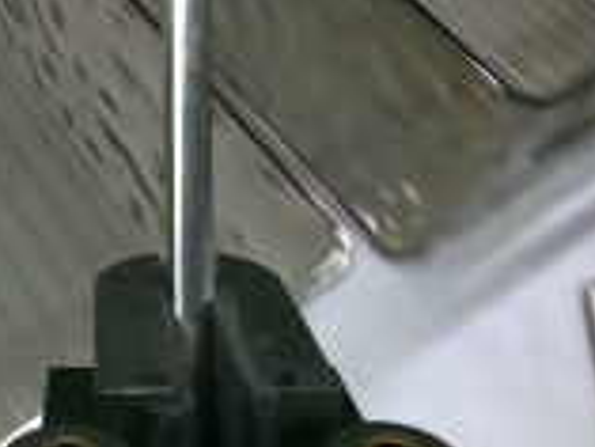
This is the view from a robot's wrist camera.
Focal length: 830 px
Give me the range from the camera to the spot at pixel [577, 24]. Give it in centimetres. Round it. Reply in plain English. The distance from the camera to the spot at pixel [577, 24] is 34 centimetres.
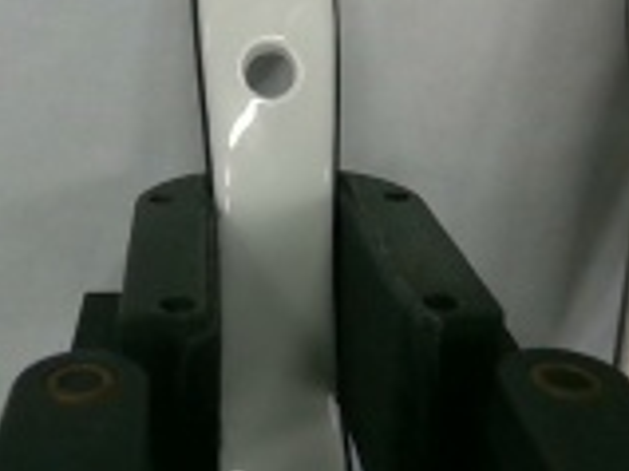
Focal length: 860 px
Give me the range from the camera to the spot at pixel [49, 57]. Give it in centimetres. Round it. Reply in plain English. The distance from the camera to the spot at pixel [49, 57] is 10 centimetres.
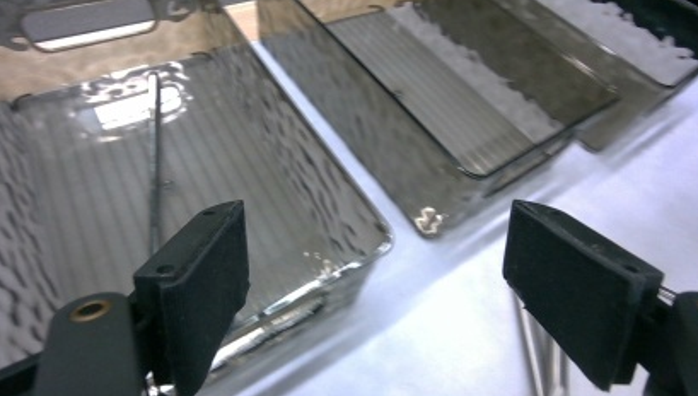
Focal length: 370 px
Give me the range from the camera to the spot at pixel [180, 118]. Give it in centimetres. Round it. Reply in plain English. The distance from the camera to the spot at pixel [180, 118] is 28 centimetres.
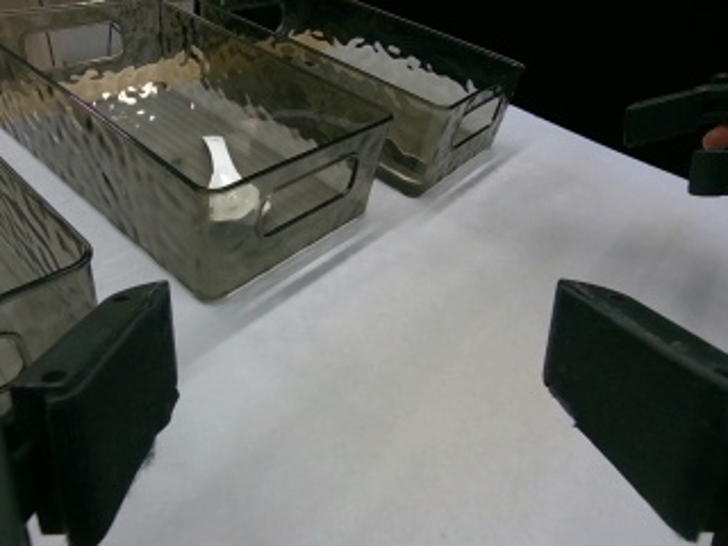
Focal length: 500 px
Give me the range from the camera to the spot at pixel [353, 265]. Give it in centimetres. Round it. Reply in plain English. The distance from the camera to the spot at pixel [353, 265] is 32 centimetres.
